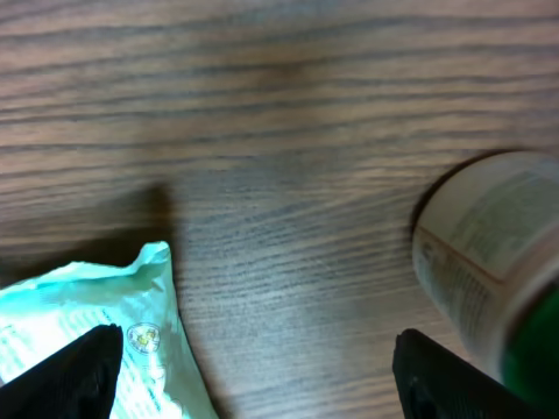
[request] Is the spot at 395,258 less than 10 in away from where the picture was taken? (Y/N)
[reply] Y
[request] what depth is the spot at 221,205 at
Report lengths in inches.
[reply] 5.5 in
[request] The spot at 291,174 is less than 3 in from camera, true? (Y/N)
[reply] N
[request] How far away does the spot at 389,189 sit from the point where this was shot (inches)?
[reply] 5.6 in
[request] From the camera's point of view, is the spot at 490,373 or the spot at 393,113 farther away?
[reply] The spot at 393,113
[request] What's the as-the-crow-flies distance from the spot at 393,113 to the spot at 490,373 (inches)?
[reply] 3.3 in
